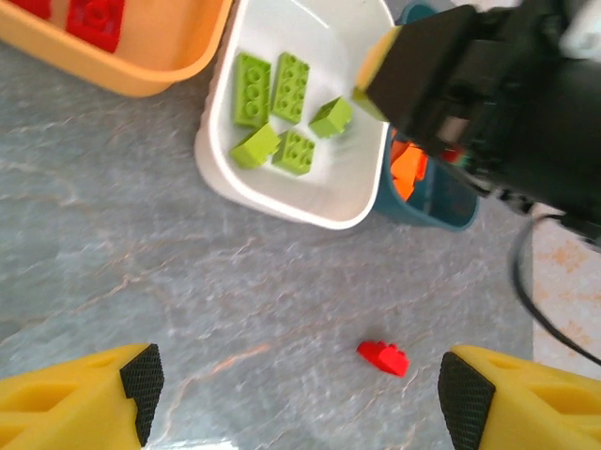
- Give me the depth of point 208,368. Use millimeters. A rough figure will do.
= 299
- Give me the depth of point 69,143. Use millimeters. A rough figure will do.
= 255
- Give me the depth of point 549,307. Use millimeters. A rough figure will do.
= 666
